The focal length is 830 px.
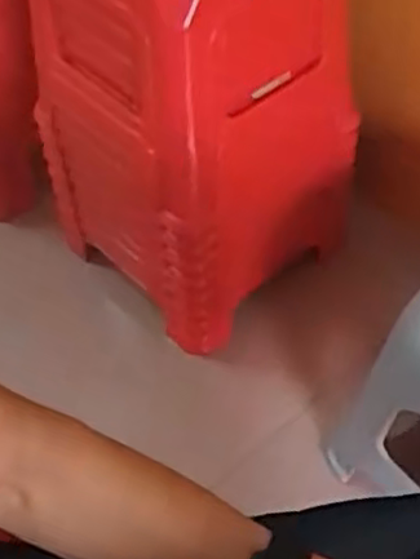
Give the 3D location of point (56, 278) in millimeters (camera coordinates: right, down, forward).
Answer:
(-209, -1, 1156)

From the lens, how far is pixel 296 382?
106.5cm

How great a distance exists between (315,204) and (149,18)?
0.41 meters

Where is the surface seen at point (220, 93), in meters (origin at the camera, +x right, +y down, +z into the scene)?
(0.012, -0.191, 0.866)

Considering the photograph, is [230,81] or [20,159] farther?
[20,159]

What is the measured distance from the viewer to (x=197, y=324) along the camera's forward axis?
107.3cm

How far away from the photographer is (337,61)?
38.03 inches

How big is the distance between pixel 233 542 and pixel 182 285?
0.59 m

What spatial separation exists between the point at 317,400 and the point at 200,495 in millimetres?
625

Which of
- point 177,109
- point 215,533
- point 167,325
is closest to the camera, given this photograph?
point 215,533

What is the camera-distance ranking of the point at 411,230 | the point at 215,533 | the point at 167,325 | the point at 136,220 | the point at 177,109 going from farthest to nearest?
1. the point at 411,230
2. the point at 167,325
3. the point at 136,220
4. the point at 177,109
5. the point at 215,533

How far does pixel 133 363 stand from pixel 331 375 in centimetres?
26.3

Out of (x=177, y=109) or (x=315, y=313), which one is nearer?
(x=177, y=109)

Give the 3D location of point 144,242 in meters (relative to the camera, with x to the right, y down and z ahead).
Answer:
(-0.076, -0.043, 0.981)

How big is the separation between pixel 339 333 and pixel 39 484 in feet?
2.37

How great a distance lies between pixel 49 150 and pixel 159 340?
28.1 centimetres

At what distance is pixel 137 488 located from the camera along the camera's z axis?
427mm

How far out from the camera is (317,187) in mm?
1096

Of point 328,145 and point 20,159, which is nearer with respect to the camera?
point 328,145

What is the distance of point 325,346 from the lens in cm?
108.4

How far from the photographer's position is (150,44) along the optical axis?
81.3cm

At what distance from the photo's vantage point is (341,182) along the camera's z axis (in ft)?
3.65

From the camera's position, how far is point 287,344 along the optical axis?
1093mm
